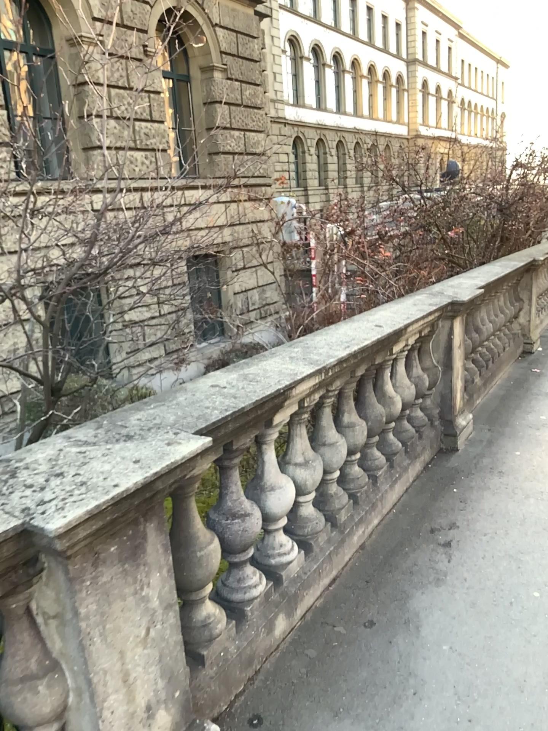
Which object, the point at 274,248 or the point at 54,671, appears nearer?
the point at 54,671

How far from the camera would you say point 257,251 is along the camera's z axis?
3.29m

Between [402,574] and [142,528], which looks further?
[402,574]

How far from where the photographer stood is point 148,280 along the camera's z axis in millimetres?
2287

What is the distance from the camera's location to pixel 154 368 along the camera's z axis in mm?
2434

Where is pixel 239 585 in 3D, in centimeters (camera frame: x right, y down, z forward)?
(-12, 83, 222)

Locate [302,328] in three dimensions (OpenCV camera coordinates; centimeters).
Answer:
(20, -20, 415)

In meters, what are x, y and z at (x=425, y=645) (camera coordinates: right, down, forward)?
(0.58, 1.09, 2.31)

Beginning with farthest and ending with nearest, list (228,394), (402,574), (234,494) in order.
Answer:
(402,574) → (234,494) → (228,394)

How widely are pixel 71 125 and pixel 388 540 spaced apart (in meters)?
2.32

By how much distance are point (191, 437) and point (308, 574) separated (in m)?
1.22

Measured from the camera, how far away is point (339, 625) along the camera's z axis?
8.00ft

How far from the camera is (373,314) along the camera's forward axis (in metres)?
3.34

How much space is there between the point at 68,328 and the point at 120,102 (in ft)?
2.69

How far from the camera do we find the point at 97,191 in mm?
2062

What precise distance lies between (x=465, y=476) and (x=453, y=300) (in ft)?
3.67

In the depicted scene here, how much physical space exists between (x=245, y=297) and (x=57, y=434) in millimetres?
1640

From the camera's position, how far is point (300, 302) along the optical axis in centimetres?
423

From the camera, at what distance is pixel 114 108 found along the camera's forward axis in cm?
213

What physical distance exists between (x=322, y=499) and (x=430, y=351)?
156cm

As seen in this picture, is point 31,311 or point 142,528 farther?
point 31,311

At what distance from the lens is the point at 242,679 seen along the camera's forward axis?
6.95 feet

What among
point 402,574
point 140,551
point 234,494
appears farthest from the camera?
point 402,574
